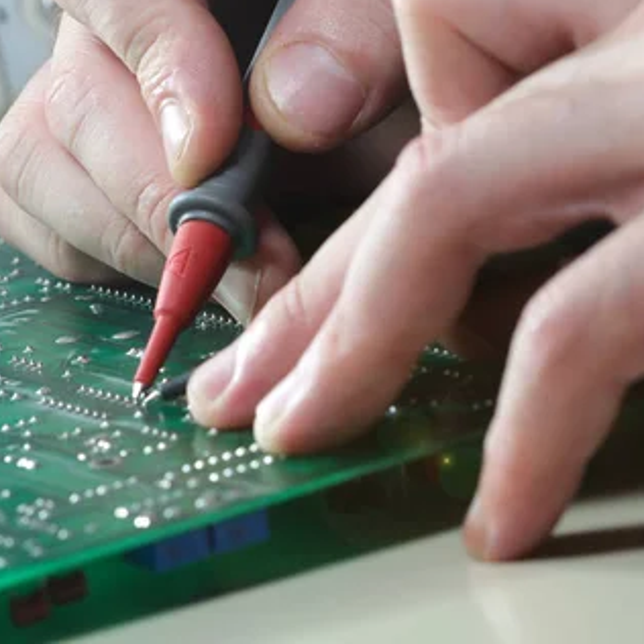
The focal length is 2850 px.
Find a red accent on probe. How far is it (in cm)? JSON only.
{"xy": [184, 292], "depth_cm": 42.7}
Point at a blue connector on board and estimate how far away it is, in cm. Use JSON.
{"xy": [202, 543], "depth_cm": 37.1}
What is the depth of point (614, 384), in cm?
35.6
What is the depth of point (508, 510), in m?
0.358
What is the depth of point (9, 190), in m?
0.538
